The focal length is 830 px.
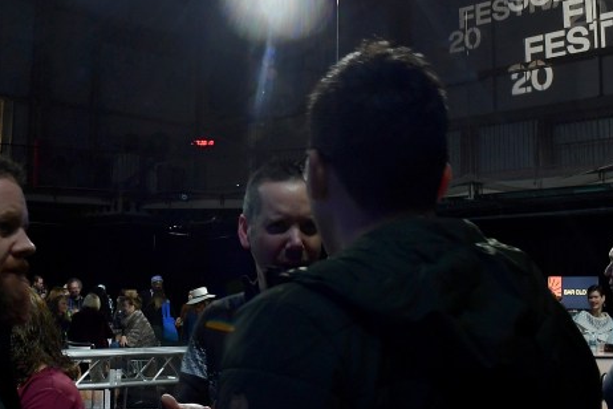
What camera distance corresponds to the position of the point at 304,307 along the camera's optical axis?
0.97 meters

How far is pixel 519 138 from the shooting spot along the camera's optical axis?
16.3 meters

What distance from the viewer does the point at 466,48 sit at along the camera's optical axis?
17.1 meters

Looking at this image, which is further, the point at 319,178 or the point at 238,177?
the point at 238,177

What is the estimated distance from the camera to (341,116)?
3.75 feet

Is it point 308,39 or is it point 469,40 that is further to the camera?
point 308,39

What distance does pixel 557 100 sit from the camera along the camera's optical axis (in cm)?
1590

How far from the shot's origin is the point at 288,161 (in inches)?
103

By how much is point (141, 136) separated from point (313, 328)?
785 inches

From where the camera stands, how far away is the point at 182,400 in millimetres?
2559

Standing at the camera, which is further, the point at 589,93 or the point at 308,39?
the point at 308,39

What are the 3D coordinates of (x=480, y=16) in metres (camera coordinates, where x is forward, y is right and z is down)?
(16.78, 3.50, -3.79)

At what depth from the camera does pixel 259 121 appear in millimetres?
20852

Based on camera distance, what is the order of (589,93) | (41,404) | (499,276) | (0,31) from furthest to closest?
(0,31) → (589,93) → (41,404) → (499,276)

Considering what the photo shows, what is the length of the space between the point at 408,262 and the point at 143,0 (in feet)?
68.7

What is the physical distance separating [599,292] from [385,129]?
1033 cm

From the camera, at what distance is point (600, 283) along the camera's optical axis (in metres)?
15.0

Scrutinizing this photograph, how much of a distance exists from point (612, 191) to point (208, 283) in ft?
31.8

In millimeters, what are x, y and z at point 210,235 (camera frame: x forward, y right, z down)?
(19503, -2285, 733)

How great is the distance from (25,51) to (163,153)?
405 cm

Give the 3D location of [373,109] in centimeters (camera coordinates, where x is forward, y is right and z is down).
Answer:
(113, 9, -13)

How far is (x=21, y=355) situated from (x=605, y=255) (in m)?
13.9

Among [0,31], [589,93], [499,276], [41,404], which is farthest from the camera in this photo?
[0,31]
